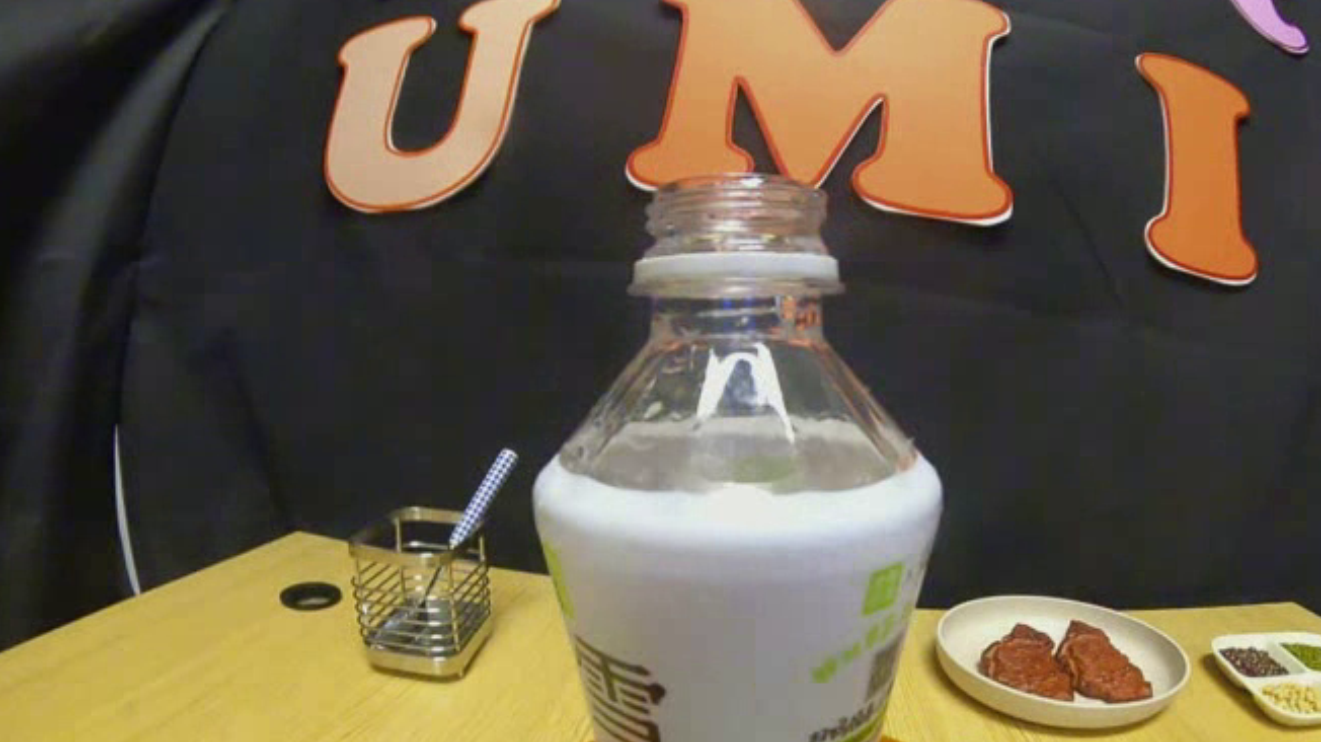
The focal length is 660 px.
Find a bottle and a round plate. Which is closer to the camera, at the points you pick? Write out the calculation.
Bottle: pixel (736, 493), depth: about 7.7 cm
Round plate: pixel (979, 619), depth: about 47.8 cm
Comparison: 7.7 < 47.8
Closer to the camera: bottle
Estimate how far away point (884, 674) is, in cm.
9.1
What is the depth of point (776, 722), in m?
0.084
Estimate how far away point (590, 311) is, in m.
0.562
